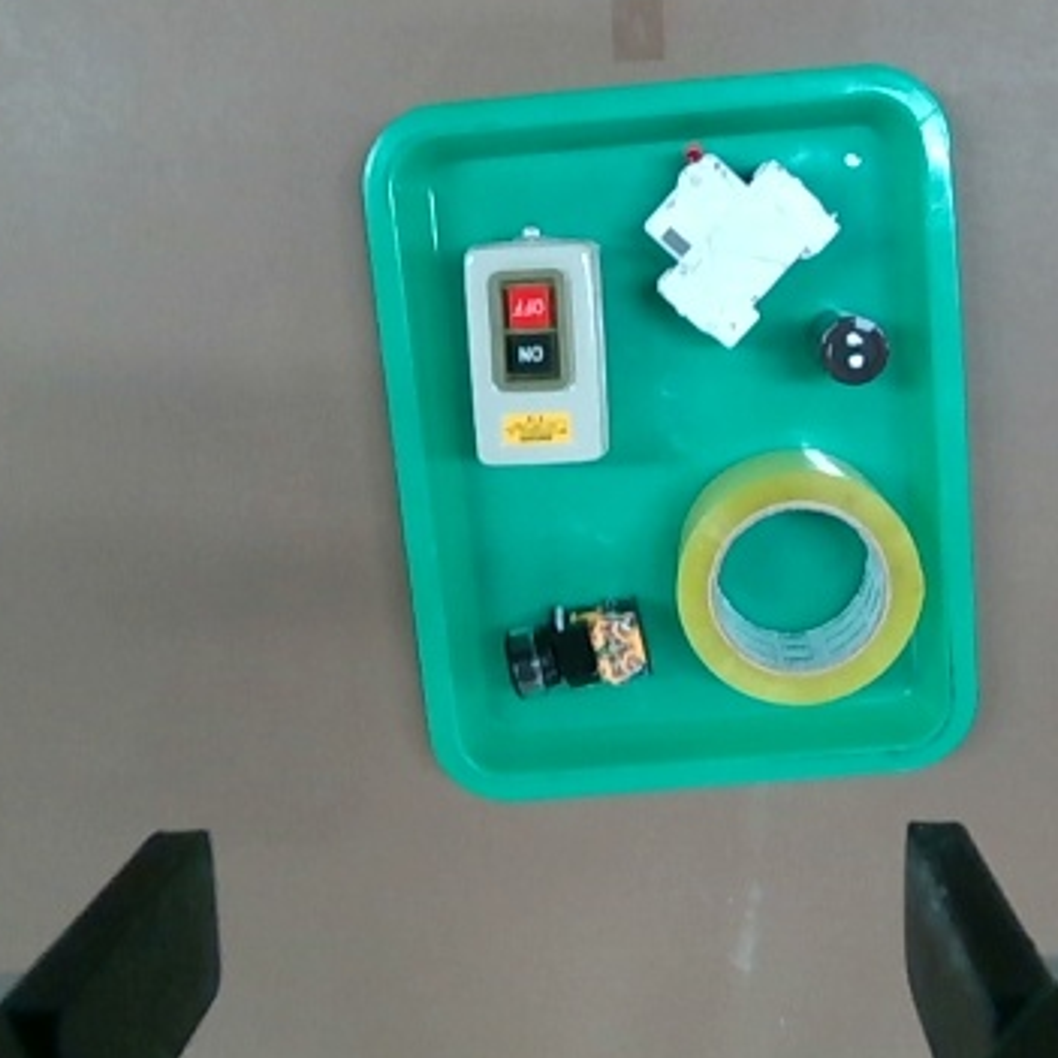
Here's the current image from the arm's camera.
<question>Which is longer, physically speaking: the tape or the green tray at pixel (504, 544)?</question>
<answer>The green tray</answer>
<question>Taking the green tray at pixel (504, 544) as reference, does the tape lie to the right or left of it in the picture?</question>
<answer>Right</answer>
